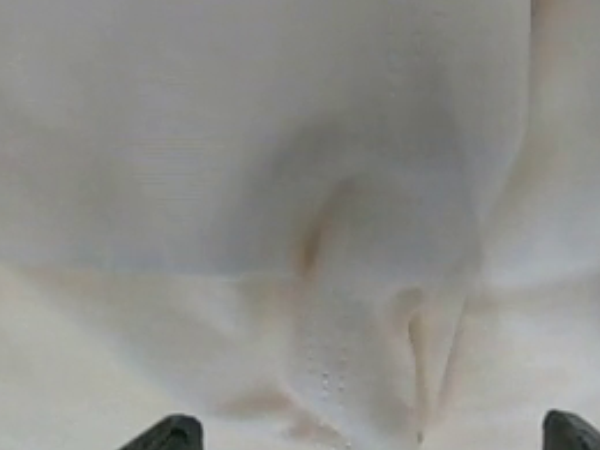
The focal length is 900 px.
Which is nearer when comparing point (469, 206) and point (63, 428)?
point (469, 206)

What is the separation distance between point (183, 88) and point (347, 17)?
2.9cm

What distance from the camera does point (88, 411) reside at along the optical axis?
0.190 meters

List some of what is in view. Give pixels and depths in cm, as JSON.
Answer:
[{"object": "shirt", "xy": [363, 331], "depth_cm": 16.2}]

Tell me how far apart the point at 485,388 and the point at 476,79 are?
0.069 meters

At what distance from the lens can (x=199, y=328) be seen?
17.0cm

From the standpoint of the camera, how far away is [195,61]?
147 millimetres

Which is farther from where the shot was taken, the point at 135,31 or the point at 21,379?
the point at 21,379

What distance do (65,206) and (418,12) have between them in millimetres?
64

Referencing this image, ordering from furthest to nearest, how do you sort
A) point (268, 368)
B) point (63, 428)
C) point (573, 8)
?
point (63, 428) > point (268, 368) > point (573, 8)

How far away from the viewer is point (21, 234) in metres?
0.151

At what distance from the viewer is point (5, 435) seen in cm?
19.6

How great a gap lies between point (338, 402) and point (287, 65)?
0.215 feet

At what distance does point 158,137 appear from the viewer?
0.149 metres

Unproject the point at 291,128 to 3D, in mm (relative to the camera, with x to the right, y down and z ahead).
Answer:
(-1, -15, 146)

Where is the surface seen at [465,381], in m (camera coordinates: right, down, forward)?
(0.033, 0.031, 0.177)

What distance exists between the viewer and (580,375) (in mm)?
171

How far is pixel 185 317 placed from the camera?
0.169m
